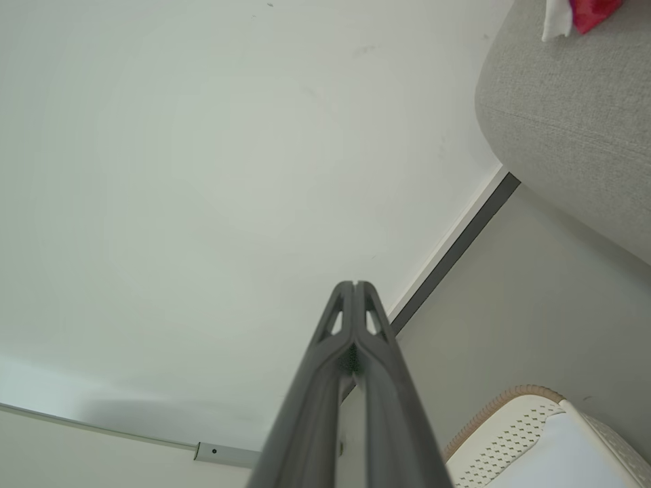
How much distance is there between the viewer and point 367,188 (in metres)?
0.712

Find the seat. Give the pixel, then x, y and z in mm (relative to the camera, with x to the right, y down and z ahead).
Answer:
(637,135), at (193, -69, 188)

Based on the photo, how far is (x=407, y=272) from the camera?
819 millimetres

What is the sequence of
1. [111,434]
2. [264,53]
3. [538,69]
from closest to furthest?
[538,69]
[264,53]
[111,434]

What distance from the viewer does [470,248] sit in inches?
30.76

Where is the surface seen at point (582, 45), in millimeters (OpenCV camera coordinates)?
(189, -148, 232)

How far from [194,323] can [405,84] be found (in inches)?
28.96

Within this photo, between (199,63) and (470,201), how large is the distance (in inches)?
23.25

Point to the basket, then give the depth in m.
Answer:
(517, 420), 0.400 m

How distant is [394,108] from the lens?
63.7 centimetres

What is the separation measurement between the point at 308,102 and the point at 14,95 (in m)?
0.505

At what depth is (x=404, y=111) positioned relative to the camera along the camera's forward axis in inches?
25.19

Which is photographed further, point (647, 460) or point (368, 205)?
point (368, 205)

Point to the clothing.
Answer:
[586,11]

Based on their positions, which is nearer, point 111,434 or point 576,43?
point 576,43

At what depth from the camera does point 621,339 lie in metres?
0.408

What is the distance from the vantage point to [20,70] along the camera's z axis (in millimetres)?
596

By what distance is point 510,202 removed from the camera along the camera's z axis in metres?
0.724

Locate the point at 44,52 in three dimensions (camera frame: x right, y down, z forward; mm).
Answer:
(-460, -313, 585)

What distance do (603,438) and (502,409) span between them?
123 millimetres
